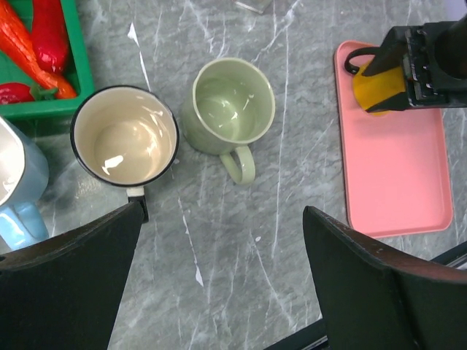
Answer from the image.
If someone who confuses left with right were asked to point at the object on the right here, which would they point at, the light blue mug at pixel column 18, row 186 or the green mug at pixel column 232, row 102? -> the light blue mug
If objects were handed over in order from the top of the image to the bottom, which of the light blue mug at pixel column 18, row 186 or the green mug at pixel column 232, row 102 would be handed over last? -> the light blue mug
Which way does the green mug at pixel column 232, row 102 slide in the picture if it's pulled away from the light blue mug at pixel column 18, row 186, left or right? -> right
